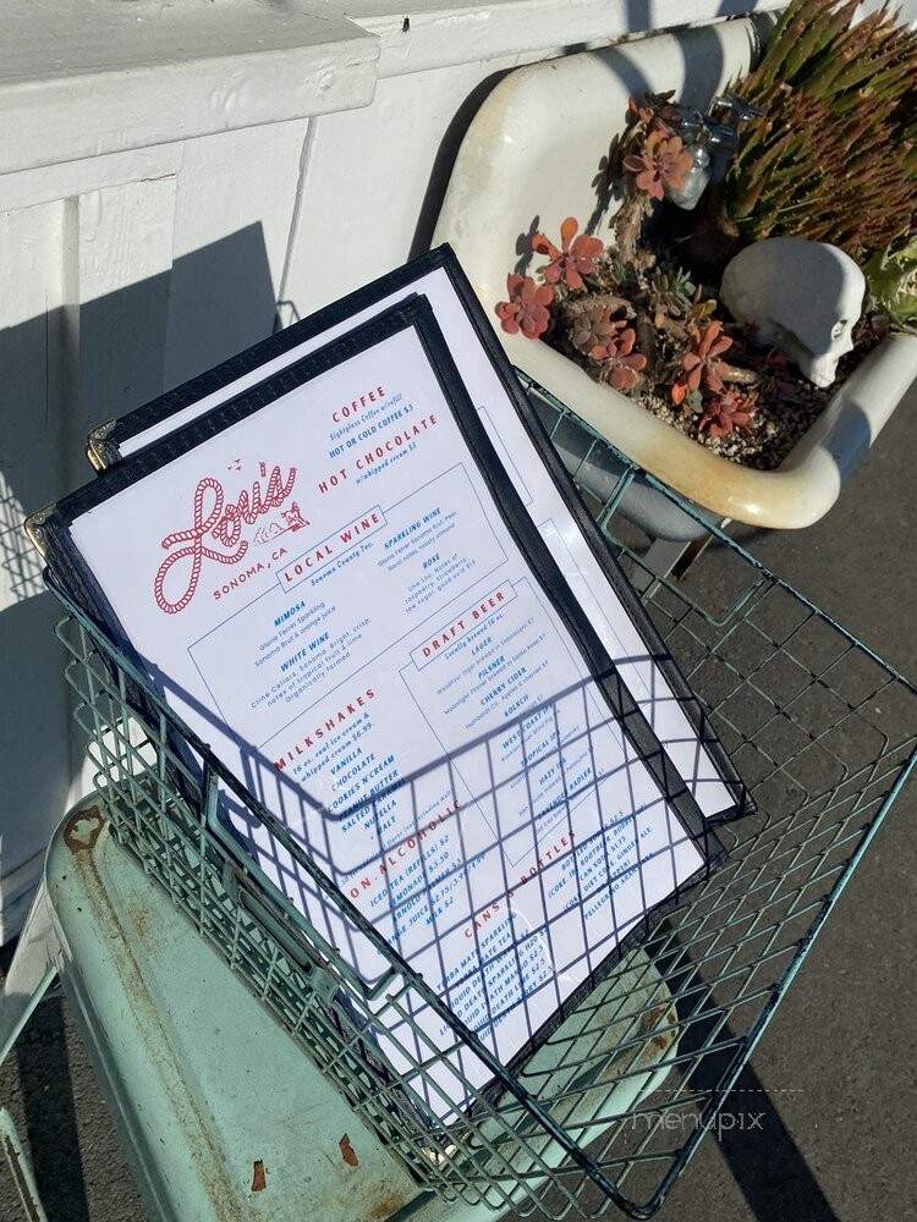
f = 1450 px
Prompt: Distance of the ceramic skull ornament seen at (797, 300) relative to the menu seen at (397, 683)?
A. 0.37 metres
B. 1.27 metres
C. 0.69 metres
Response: C. 0.69 metres

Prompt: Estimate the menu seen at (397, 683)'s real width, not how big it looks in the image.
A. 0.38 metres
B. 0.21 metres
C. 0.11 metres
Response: B. 0.21 metres

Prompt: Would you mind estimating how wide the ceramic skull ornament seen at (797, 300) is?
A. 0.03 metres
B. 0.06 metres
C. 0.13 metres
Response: C. 0.13 metres

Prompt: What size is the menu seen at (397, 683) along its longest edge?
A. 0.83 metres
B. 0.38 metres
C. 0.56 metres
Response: B. 0.38 metres

